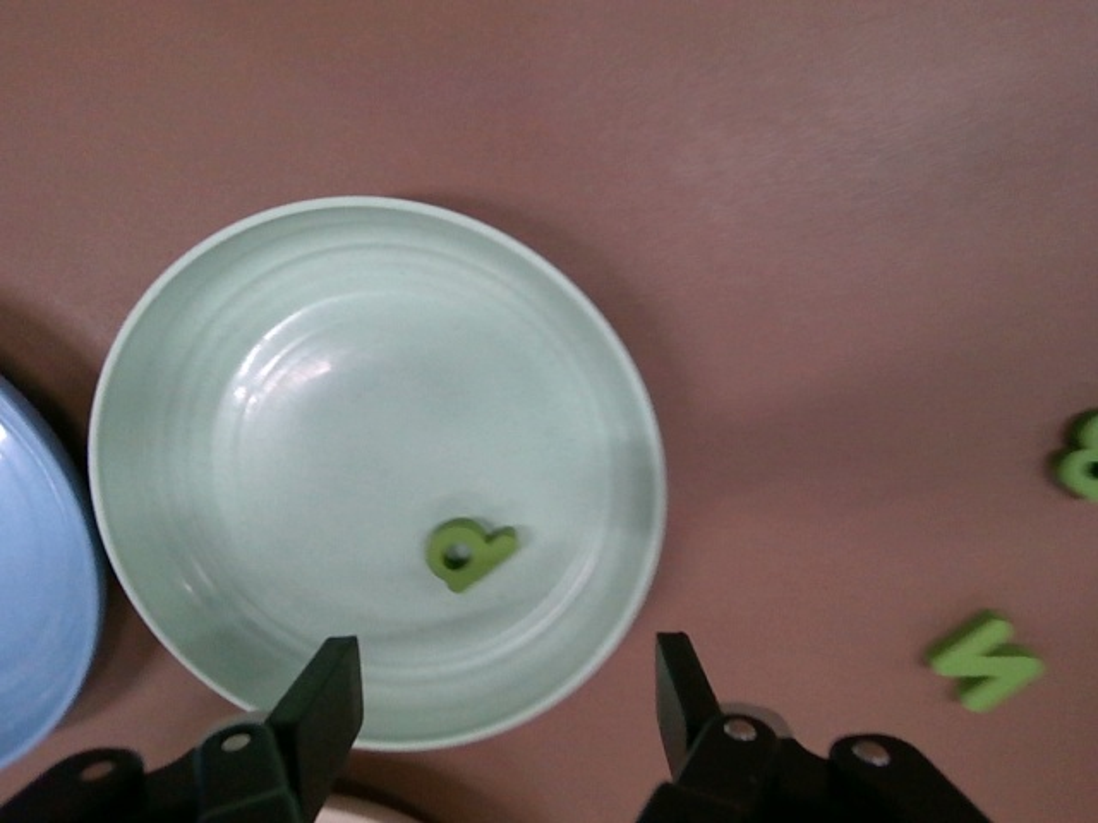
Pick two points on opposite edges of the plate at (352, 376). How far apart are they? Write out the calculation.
Physical span ≈ 19.6 cm
Edges: (102, 378), (656, 562)
Span in pixels = √((656 - 102)² + (562 - 378)²) = 584 px
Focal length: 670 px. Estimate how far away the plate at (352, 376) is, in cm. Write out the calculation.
Depth = focal length × physical span / span in pixels = 670 × 19.6 / 584 = 22.5 cm
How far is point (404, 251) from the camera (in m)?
0.225
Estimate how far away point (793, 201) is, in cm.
22.6
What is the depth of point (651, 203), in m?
0.228
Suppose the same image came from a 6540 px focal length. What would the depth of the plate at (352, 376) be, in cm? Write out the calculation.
Depth = focal length × physical span / span in pixels = 6540 × 19.6 / 584 = 219.5 cm
